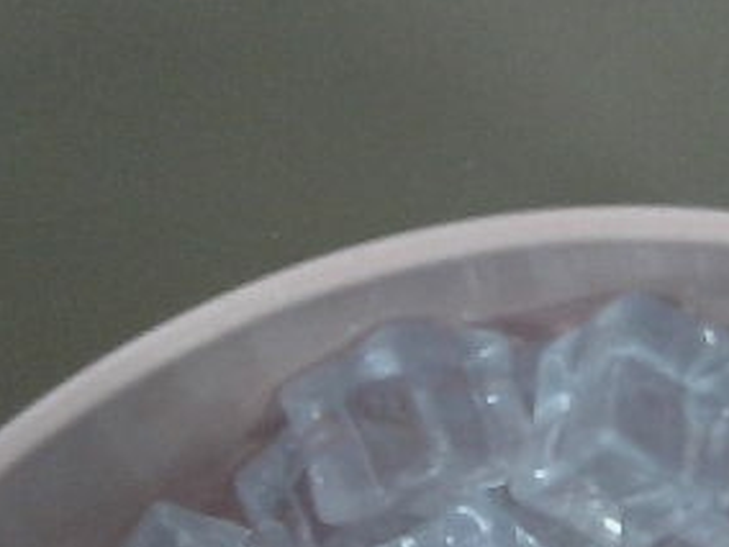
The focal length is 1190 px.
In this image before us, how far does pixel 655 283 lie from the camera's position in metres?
0.140

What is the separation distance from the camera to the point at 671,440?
146 millimetres

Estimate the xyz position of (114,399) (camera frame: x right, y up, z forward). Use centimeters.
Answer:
(-2.5, -1.3, 12.1)

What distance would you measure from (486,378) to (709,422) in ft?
0.094

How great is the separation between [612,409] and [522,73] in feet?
0.303

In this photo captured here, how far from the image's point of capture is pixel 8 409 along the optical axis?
0.217 m

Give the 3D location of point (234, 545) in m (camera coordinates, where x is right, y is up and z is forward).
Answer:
(-0.018, -0.037, 0.165)

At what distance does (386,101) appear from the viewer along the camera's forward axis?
22.0cm

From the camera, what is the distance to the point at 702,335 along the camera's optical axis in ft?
0.485

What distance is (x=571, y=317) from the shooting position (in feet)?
0.498

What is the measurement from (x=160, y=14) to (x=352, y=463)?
10.4 centimetres

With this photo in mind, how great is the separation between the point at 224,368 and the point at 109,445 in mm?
15

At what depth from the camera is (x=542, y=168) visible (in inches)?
8.64

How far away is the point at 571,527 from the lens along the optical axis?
15.3cm

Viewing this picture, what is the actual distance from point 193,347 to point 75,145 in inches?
4.29

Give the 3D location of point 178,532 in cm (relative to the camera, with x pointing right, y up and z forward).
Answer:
(-2.5, -3.5, 16.4)

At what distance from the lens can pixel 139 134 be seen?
219 millimetres

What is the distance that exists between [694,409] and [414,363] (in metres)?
0.036
